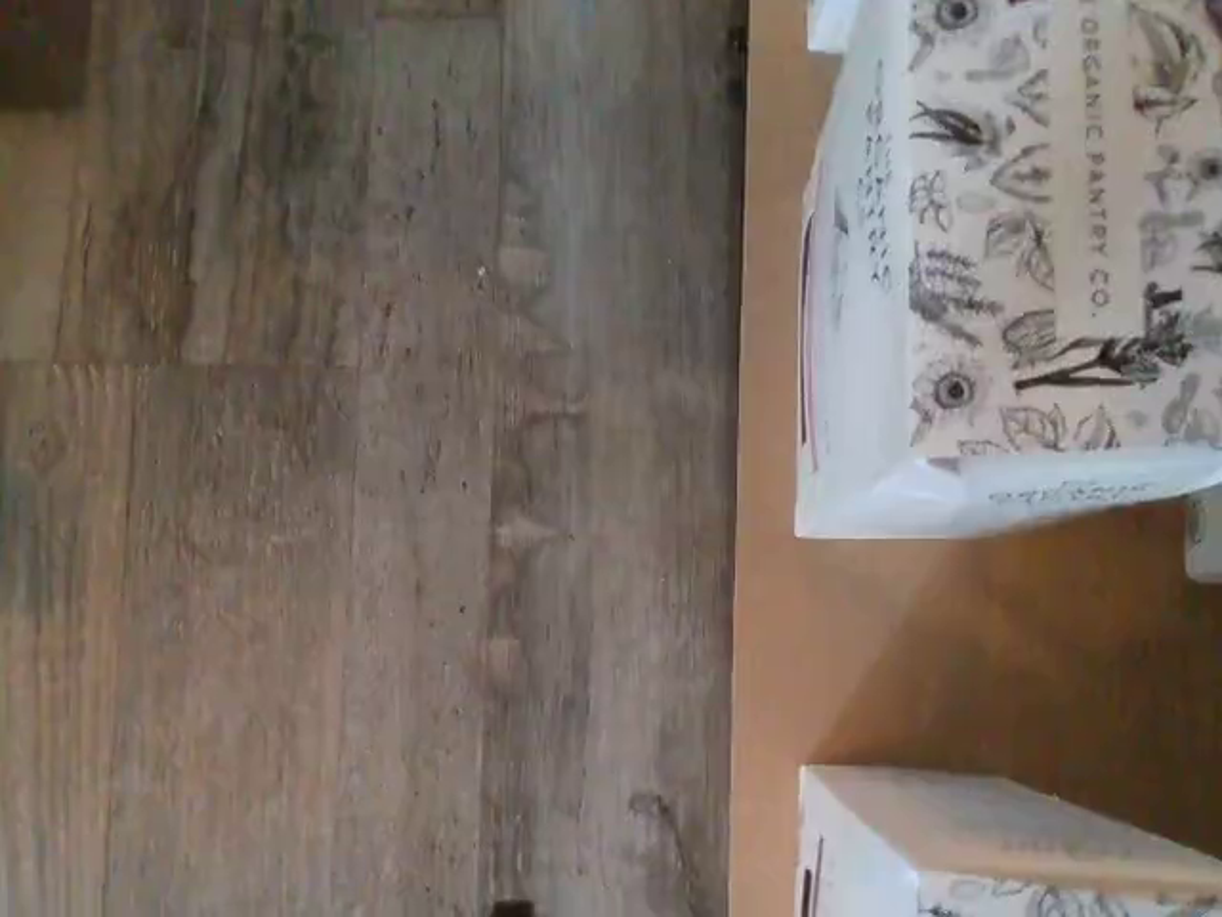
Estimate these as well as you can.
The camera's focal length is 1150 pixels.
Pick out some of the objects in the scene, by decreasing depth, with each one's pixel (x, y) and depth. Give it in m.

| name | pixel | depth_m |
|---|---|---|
| white patterned box | [875, 841] | 0.230 |
| white patterned box | [1011, 306] | 0.202 |

